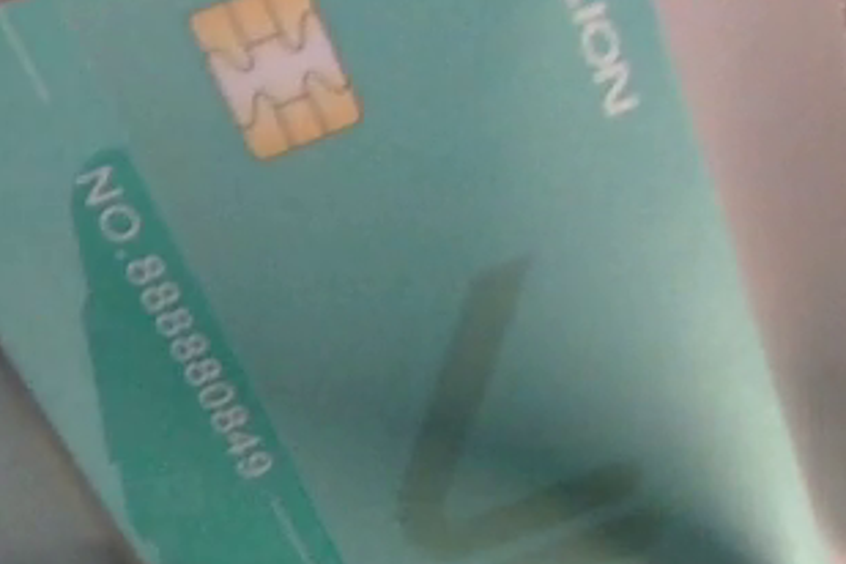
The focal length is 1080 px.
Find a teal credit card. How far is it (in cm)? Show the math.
Location: (321, 198)
Endpoints: (93, 485), (727, 234)
Span in the image = sqrt((727 - 93)**2 + (485 - 234)**2) = 682 px
Real span ~ 5.4 cm
Distance from the camera = focal length * real span / span in the image = 1080 * 5.4 / 682 = 8.6 cm
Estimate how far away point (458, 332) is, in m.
0.084
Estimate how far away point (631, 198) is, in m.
0.082
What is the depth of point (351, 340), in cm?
8.2
